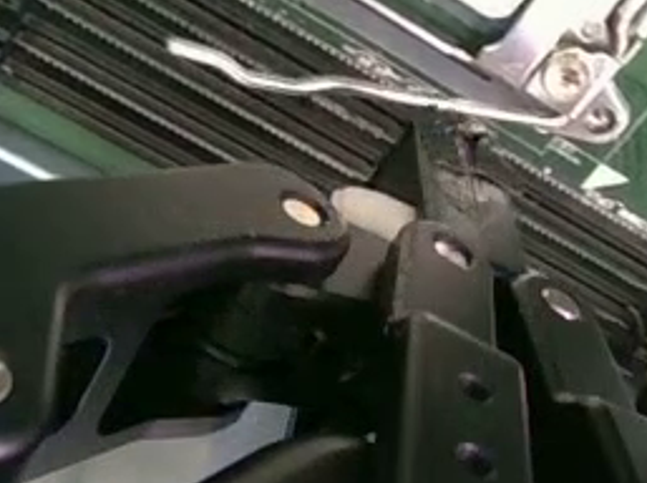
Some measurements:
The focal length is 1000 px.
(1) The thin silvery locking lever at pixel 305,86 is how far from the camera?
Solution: About 0.181 m
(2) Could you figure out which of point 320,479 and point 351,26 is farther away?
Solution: Point 351,26
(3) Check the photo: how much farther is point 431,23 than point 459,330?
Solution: About 0.073 m
